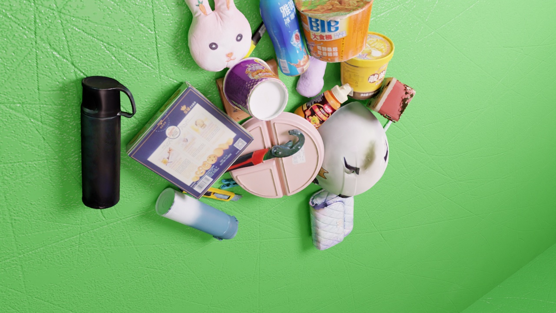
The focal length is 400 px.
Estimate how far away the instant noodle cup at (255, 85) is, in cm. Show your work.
Edges: (234, 65), (277, 116)
True size ≈ 12.9 cm
Size in pixels = √((277 - 234)² + (116 - 65)²) = 67 px
Distance = focal length · true size / size in pixels = 400 · 12.9 / 67 = 77.0 cm
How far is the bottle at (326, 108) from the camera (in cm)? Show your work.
Edges: (308, 121), (348, 83)
True size ≈ 12.3 cm
Size in pixels = √((348 - 308)² + (121 - 83)²) = 55 px
Distance = focal length · true size / size in pixels = 400 · 12.3 / 55 = 89.5 cm
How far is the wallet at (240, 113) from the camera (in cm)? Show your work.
Edges: (218, 92), (277, 69)
True size ≈ 13.3 cm
Size in pixels = √((277 - 218)² + (92 - 69)²) = 63 px
Distance = focal length · true size / size in pixels = 400 · 13.3 / 63 = 84.4 cm
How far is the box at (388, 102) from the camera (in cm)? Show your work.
Edges: (401, 82), (381, 115)
True size ≈ 9.1 cm
Size in pixels = √((401 - 381)² + (115 - 82)²) = 39 px
Distance = focal length · true size / size in pixels = 400 · 9.1 / 39 = 93.3 cm
